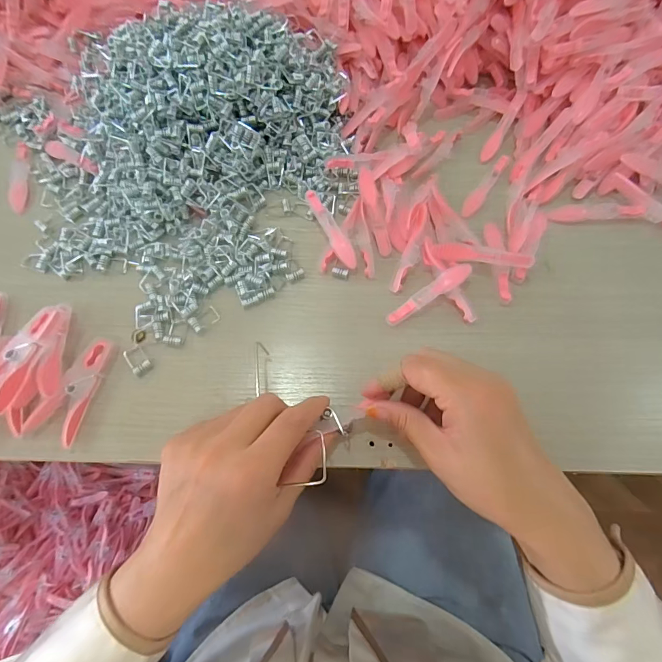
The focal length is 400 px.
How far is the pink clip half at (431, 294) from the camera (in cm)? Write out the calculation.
Edges: (394, 325), (470, 264)
True size ≈ 7.8 cm
Size in the image = √((470 − 394)² + (325 − 264)²) = 97 px
Depth = focal length × true size / size in the image = 400 × 7.8 / 97 = 32.2 cm
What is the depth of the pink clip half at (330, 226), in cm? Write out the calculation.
Edges: (313, 191), (352, 270)
True size ≈ 7.5 cm
Size in the image = √((352 − 313)² + (270 − 191)²) = 88 px
Depth = focal length × true size / size in the image = 400 × 7.5 / 88 = 34.1 cm
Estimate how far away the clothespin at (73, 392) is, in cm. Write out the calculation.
Edges: (109, 341), (63, 447)
True size ≈ 8.4 cm
Size in the image = √((109 − 63)² + (447 − 341)²) = 116 px
Depth = focal length × true size / size in the image = 400 × 8.4 / 116 = 29.0 cm
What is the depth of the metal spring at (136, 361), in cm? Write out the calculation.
Edges: (130, 347), (146, 374)
True size ≈ 2.3 cm
Size in the image = √((146 − 130)² + (374 − 347)²) = 31 px
Depth = focal length × true size / size in the image = 400 × 2.3 / 31 = 29.7 cm
